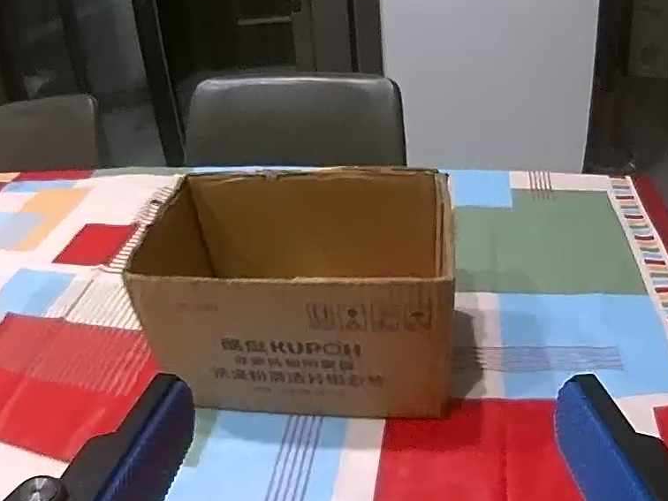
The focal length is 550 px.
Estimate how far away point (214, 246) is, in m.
0.513
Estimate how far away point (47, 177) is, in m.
0.857
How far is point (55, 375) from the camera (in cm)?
46.9
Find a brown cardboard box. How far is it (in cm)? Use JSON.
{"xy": [276, 290], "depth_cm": 34.6}
